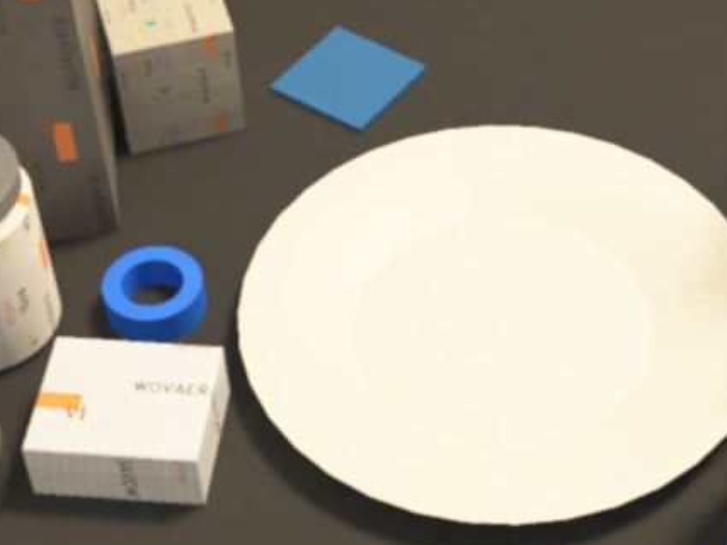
How far apart are the surface at (651, 341) and the surface at (404, 395) in real space, point to point?
Options: 0.550 m | 0.062 m | 0.128 m | 0.265 m
=> 0.128 m
How far apart are the surface at (423, 159) and the surface at (143, 361) in real space, point to point?
Options: 0.207 m | 0.099 m
=> 0.207 m
How far apart are the surface at (133, 46) and the surface at (480, 513) in real space, point to point?
Options: 0.697 m | 0.324 m
=> 0.324 m
Could you check if the surface at (480, 513) is closer to the camera than 0.4 m?
Options: Yes | No
=> No
At what distance from the camera does the surface at (423, 159) appear?
Options: 0.979 m | 1.851 m
=> 0.979 m
